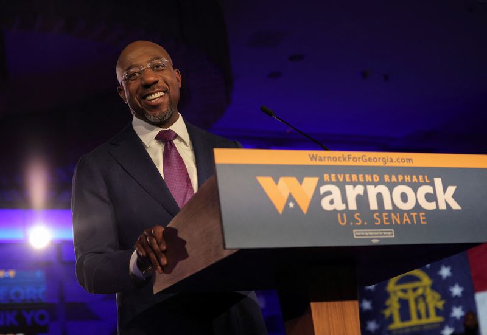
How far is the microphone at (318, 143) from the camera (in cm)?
313.0
